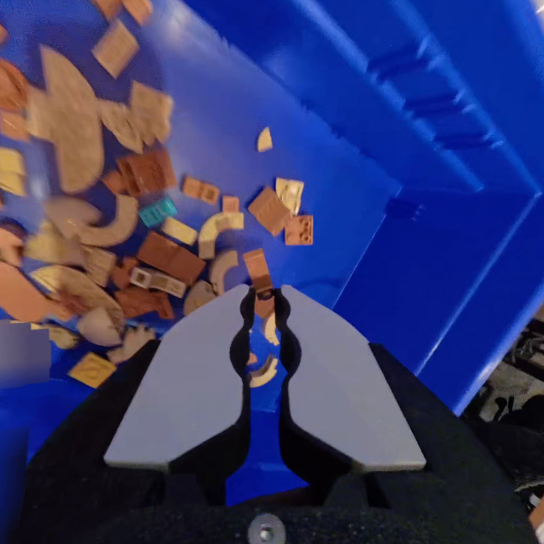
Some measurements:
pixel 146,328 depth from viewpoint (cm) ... 17.5
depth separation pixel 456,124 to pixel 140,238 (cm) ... 2.1
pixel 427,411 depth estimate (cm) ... 7.2
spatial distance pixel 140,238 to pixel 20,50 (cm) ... 7.7
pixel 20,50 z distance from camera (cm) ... 12.7
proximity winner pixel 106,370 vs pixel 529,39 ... pixel 529,39
